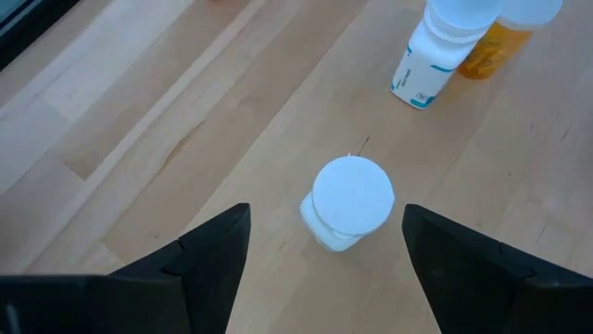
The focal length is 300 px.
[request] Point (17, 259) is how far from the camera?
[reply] 22.7 cm.
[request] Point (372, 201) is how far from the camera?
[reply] 14.4 cm.
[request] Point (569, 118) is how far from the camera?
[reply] 23.9 cm.
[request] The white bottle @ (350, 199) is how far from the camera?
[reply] 14.5 cm.
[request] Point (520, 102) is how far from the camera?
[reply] 24.5 cm.
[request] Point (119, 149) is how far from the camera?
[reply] 24.9 cm.
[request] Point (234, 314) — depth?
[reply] 20.9 cm.
